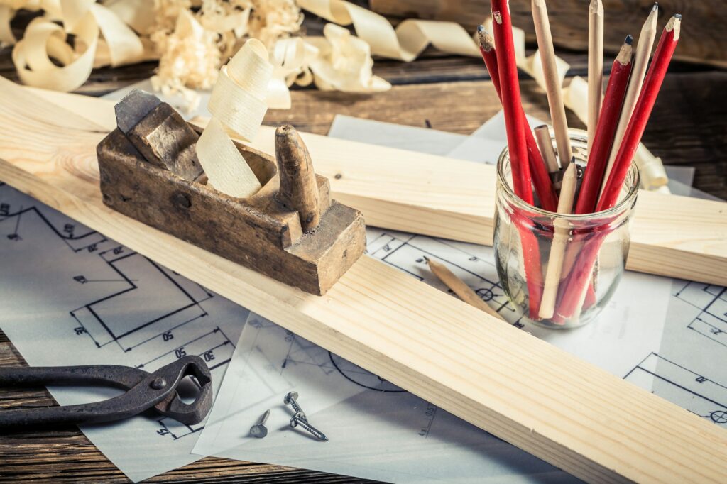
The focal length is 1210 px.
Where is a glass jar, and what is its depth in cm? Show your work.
Position in the image: (563, 248)
Opposite edges: (554, 327), (570, 130)
Size in the image = sqrt((570 - 554)**2 + (327 - 130)**2) = 198 px
Actual size ~ 11.0 cm
Depth = focal length * actual size / size in the image = 1210 * 11.0 / 198 = 67.2 cm
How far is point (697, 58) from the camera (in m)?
0.939
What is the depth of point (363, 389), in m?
0.690
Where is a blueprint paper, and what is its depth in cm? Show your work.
Position in the image: (394, 414)
Opposite edges: (201, 435), (663, 323)
Size in the image = sqrt((663 - 201)**2 + (435 - 323)**2) = 475 px
Actual size ~ 26.8 cm
Depth = focal length * actual size / size in the image = 1210 * 26.8 / 475 = 68.3 cm
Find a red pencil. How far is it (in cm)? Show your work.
Position in the image: (625, 160)
Opposite edges: (566, 315), (676, 14)
Size in the image = sqrt((676 - 566)**2 + (315 - 14)**2) = 320 px
Actual size ~ 16.7 cm
Depth = focal length * actual size / size in the image = 1210 * 16.7 / 320 = 63.1 cm
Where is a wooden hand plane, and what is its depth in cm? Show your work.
Position in the image: (223, 219)
Opposite edges: (101, 141), (358, 256)
Size in the image = sqrt((358 - 101)**2 + (256 - 141)**2) = 282 px
Actual size ~ 15.8 cm
Depth = focal length * actual size / size in the image = 1210 * 15.8 / 282 = 67.8 cm
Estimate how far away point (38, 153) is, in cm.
76.9
